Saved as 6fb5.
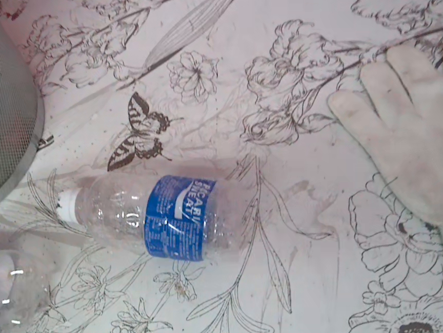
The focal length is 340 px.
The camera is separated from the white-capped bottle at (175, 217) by 10 inches.
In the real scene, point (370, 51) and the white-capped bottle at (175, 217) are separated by 10 inches, point to point.
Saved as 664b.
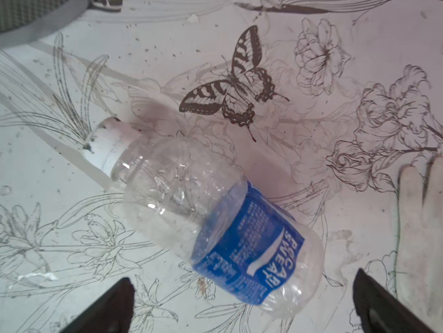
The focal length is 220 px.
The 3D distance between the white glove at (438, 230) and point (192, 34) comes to 12 inches.
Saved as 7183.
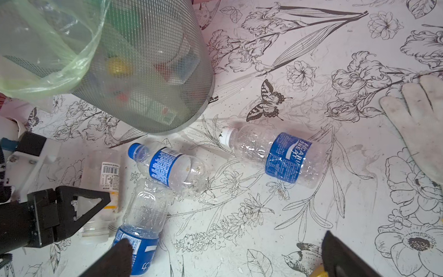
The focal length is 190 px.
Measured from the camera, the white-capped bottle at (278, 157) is 11 inches away.
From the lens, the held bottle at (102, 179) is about 15 inches away.
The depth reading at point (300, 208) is 12 inches.
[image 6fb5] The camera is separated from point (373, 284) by 12 inches.
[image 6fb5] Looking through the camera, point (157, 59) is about 16 inches away.
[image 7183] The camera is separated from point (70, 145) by 18 inches.
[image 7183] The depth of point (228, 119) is 15 inches.
